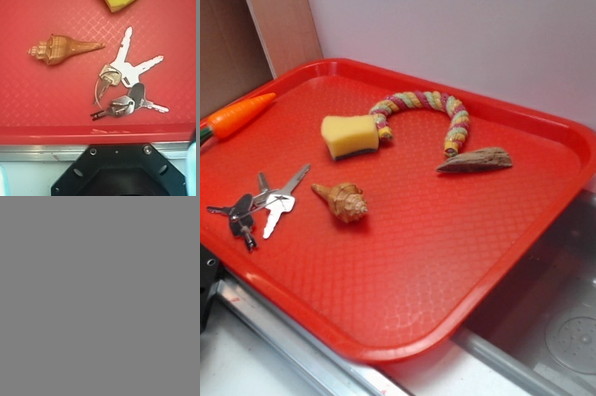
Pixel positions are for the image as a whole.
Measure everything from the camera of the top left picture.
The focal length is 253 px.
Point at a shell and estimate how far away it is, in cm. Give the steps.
Pixel: (62, 49)
Edges: (61, 35), (69, 58)
Apparent size = √((69 − 61)² + (58 − 35)²) = 24 px
Real size ≈ 2.5 cm
Distance from the camera = focal length × real size / apparent size = 253 × 2.5 / 24 = 26.4 cm
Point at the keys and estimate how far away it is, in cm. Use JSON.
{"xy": [124, 78], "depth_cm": 28.9}
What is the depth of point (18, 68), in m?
0.291
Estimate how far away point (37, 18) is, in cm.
29.6
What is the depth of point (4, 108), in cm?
28.7
